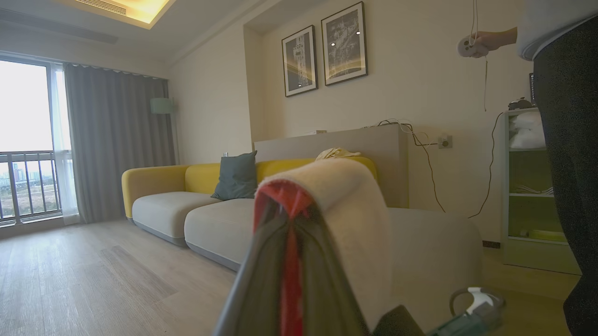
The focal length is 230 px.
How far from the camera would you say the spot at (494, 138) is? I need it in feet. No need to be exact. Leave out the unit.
4
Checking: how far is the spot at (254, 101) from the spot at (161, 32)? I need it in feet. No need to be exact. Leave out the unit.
5
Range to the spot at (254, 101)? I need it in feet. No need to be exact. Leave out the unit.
8
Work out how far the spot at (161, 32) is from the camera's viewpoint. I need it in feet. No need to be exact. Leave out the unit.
8
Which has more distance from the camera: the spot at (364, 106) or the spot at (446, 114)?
spot at (364, 106)
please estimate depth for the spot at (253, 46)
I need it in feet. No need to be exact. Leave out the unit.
8
